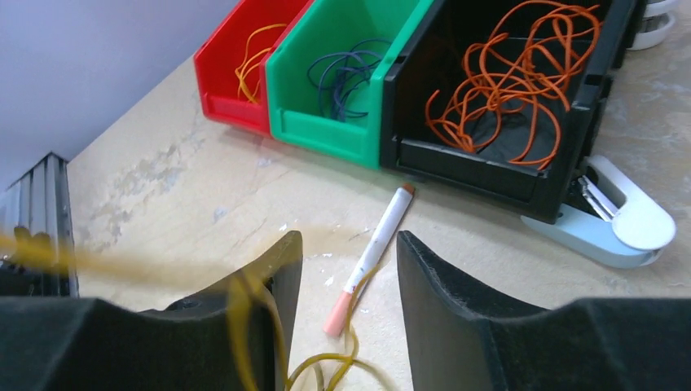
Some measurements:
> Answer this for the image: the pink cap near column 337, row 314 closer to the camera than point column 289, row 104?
Yes.
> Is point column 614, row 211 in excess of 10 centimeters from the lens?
Yes.
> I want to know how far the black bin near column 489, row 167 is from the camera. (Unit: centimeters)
21.2 centimeters.
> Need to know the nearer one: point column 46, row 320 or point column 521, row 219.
Point column 46, row 320.
